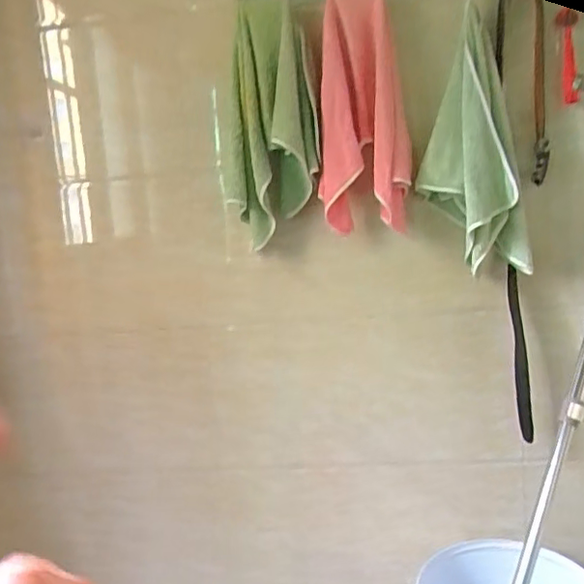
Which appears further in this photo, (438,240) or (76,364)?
(76,364)

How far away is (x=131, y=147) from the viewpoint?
107.7 centimetres

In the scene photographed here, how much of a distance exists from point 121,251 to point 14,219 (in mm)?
210

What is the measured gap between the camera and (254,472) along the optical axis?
3.751 feet

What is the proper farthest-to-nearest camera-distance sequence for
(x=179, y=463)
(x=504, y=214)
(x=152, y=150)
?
(x=179, y=463) → (x=152, y=150) → (x=504, y=214)

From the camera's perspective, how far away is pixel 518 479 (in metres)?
1.054

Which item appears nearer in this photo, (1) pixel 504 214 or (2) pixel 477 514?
(1) pixel 504 214

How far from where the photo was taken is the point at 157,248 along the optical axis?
1116 millimetres

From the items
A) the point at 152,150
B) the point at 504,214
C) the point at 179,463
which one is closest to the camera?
the point at 504,214

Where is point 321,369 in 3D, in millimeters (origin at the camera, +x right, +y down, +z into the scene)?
(57, 149, 1075)

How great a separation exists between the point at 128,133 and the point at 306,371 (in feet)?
1.899

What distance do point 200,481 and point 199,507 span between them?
5.5cm

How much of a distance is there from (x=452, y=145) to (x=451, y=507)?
68.2 cm

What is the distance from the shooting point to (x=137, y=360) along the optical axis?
113.8cm

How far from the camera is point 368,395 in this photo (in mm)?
1077

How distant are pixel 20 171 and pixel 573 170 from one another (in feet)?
3.459

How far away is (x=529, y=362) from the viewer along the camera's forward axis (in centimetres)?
104.6

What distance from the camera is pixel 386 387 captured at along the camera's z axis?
3.509 ft

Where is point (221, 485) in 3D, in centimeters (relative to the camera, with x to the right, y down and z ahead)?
(-14.4, 39.8, 115.6)

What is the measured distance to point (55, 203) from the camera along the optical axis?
116.2 cm

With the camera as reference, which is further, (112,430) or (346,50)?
(112,430)

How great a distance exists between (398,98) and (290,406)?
622mm

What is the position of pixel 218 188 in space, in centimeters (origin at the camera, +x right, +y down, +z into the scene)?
(-13.6, -19.1, 102.8)
